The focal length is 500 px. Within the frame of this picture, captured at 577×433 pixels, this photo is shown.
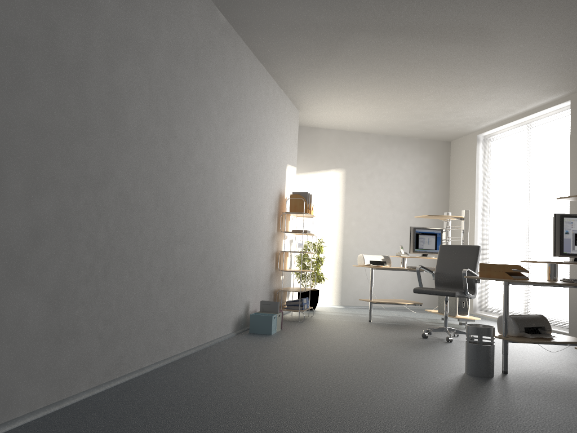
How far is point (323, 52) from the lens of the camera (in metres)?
5.30

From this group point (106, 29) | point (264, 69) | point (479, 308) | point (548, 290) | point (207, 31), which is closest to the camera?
point (106, 29)

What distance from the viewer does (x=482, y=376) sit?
3.72 m

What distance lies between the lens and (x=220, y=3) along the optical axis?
4358 millimetres

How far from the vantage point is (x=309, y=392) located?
10.2ft

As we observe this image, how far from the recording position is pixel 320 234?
328 inches

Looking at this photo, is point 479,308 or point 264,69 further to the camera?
point 479,308

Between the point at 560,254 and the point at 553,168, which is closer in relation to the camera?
the point at 560,254

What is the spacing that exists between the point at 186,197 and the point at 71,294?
146 centimetres

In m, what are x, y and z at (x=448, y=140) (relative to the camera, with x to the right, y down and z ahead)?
(2.86, -1.35, 8.90)

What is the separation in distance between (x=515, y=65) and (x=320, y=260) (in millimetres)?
3859

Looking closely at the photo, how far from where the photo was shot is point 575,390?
346 cm

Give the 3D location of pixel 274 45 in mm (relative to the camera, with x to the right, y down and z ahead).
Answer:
(-143, -1771, 5192)

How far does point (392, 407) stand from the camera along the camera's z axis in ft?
9.38

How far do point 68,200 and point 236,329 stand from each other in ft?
9.49

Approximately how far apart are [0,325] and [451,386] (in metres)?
2.75

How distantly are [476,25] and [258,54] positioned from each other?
2.22 m

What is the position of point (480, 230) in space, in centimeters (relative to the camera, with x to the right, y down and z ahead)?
(308, 23, 800)

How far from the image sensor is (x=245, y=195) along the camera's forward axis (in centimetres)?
530

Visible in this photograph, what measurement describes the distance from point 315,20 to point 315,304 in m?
4.39

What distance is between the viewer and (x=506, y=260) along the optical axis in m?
7.35

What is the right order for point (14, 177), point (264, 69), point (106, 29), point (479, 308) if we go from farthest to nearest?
point (479, 308) → point (264, 69) → point (106, 29) → point (14, 177)

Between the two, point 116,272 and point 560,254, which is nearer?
point 116,272
